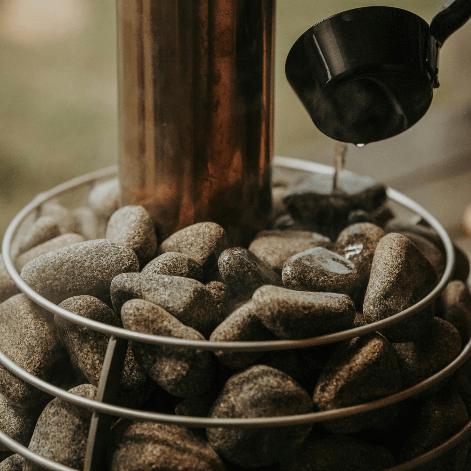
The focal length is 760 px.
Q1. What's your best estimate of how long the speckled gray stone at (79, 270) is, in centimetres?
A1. around 10 centimetres

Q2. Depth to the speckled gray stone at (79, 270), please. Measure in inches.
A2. 26 inches or so.

